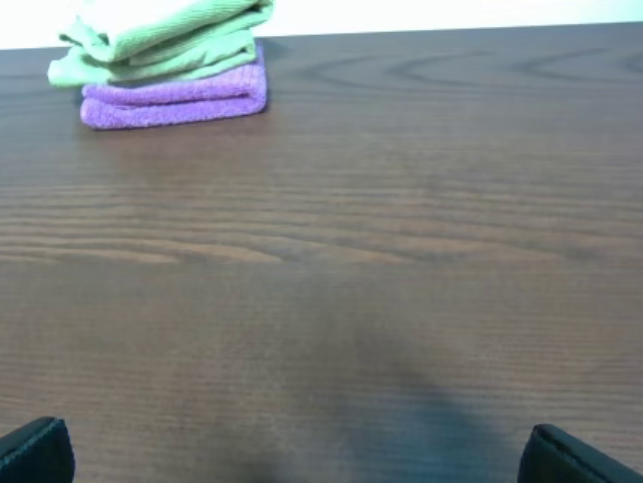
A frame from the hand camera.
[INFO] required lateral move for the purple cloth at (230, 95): left
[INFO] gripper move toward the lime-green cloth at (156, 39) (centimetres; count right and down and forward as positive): (-11, -7, +35)
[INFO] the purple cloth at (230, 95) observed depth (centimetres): 41
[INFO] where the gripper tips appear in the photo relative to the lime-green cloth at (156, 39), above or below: below
